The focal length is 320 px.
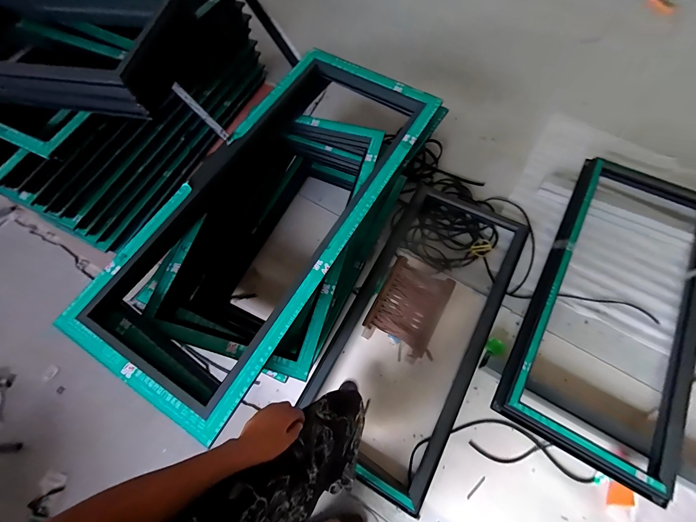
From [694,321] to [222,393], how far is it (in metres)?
1.745

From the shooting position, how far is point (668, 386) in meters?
1.191

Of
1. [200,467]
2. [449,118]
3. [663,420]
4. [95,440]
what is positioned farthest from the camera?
[449,118]

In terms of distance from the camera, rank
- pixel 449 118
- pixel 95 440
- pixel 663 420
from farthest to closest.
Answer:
1. pixel 449 118
2. pixel 95 440
3. pixel 663 420

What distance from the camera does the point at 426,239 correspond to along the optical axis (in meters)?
1.610

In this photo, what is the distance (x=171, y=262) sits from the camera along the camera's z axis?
1.106m

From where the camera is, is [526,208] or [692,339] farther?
[526,208]

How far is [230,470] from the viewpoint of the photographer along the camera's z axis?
46.4 centimetres

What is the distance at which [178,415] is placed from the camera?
80.0 cm

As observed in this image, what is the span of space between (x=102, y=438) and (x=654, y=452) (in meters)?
2.172

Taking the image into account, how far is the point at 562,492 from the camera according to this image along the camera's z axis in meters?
1.191

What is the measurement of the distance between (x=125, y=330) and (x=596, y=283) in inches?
75.12

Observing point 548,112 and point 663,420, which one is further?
point 548,112

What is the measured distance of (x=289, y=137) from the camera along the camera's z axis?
4.763ft

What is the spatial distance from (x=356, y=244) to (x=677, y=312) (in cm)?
138.5

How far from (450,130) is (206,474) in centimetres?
195.9

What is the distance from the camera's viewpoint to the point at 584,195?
1.503 metres

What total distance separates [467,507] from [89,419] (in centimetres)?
162.6

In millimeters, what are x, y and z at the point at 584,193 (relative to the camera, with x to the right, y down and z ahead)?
(1121, -322, 1508)

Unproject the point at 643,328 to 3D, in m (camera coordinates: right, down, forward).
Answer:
(1.300, 0.296, 1.398)

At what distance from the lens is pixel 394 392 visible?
1.332 meters

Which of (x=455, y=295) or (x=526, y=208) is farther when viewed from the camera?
(x=526, y=208)

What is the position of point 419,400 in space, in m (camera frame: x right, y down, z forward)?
(0.298, 0.580, 1.319)
